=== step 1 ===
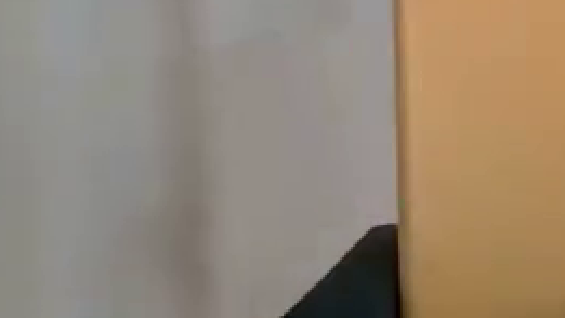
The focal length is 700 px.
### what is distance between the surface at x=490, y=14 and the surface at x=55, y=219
14.6 cm

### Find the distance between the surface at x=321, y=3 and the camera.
19.7 cm

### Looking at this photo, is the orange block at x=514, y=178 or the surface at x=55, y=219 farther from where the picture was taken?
The surface at x=55, y=219

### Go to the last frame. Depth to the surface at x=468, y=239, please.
8.1 cm

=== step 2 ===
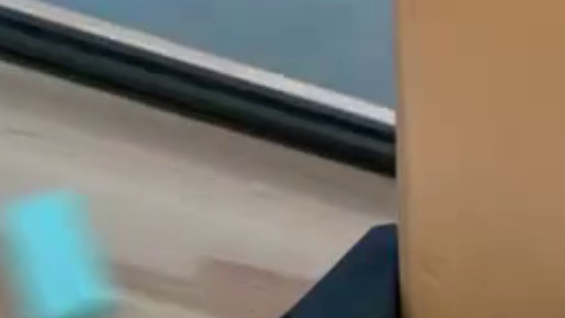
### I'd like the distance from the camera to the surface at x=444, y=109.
8.7 cm

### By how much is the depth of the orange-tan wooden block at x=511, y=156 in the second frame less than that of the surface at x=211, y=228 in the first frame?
10.6 cm

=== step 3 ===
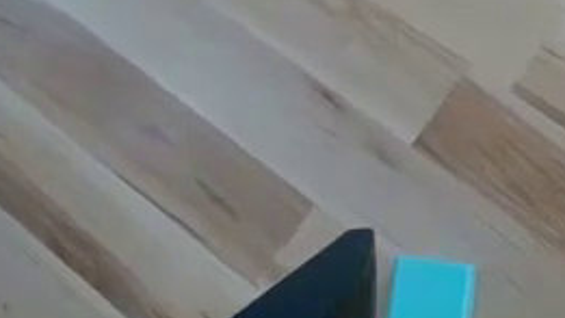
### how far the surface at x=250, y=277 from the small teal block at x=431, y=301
8.7 cm

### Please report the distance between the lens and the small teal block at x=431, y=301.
25.8 cm

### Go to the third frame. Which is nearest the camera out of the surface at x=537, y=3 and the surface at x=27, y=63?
The surface at x=537, y=3

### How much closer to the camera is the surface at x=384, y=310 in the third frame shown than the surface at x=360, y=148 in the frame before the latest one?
8.1 cm

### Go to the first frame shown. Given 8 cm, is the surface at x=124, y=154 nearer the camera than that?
No

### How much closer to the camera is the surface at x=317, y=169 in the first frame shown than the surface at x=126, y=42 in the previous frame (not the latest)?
21.5 cm

